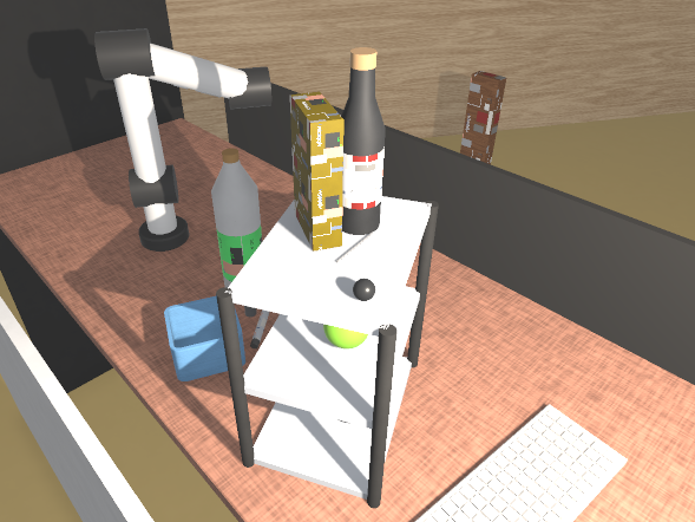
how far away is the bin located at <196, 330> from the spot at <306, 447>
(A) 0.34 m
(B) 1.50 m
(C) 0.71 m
A

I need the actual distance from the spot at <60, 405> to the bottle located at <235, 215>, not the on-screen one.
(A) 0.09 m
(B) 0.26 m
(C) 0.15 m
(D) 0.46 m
D

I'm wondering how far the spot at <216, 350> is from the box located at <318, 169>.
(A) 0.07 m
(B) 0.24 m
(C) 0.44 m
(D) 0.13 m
C

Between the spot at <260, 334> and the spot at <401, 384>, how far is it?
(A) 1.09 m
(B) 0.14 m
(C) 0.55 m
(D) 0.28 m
D

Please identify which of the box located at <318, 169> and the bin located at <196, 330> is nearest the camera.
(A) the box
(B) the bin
A

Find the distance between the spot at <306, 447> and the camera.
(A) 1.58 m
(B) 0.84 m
B

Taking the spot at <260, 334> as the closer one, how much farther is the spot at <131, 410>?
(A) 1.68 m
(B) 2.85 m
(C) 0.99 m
C

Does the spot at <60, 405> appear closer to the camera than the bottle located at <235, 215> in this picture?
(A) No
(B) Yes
B

